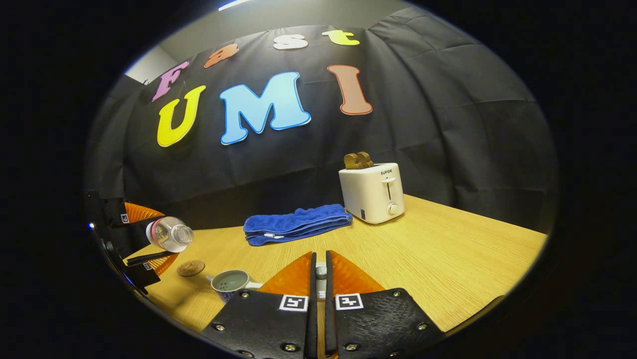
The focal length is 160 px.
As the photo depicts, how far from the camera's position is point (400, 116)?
61.3 cm

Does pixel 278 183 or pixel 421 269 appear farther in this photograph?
pixel 278 183

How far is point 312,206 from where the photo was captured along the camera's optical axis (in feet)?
2.07

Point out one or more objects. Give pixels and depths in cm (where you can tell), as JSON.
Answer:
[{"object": "round brown coaster", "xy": [191, 268]}, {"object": "folded blue towel", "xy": [296, 225], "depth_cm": 44.1}, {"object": "teapot", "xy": [229, 282]}, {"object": "wooden table", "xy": [448, 259]}, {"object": "white toaster", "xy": [372, 192], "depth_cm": 37.7}]

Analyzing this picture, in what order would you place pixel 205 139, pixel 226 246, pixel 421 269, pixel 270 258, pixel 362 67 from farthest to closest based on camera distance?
pixel 362 67
pixel 205 139
pixel 226 246
pixel 270 258
pixel 421 269

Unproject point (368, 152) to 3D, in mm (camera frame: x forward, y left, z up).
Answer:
(645, -208, 151)

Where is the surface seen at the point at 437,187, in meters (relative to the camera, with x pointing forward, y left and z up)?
(0.572, -0.528, -0.019)

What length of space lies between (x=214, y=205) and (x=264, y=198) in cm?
23.4

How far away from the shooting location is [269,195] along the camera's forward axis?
23.67 inches

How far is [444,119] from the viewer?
44.5 cm

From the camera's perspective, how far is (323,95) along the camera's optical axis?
59.5 centimetres

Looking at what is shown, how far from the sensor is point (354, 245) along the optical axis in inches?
12.31

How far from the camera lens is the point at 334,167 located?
0.63 metres

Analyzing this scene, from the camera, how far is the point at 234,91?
0.55m

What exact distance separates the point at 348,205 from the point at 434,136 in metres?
0.52

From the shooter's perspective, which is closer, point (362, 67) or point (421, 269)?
point (421, 269)

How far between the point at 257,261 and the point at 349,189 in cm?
35.3

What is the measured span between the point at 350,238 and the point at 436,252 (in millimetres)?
205
